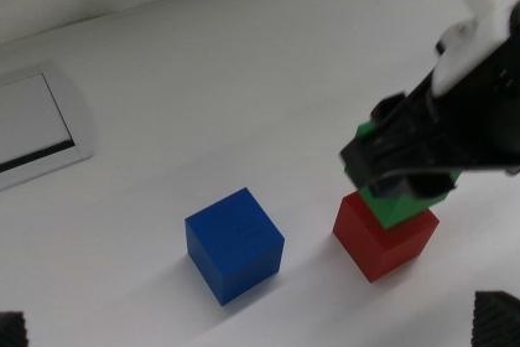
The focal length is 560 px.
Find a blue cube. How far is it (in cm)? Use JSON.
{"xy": [234, 237], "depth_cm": 36.6}
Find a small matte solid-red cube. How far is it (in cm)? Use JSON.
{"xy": [379, 248], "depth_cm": 36.7}
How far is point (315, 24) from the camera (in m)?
0.56
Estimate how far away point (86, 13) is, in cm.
55.2
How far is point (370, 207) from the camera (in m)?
0.37
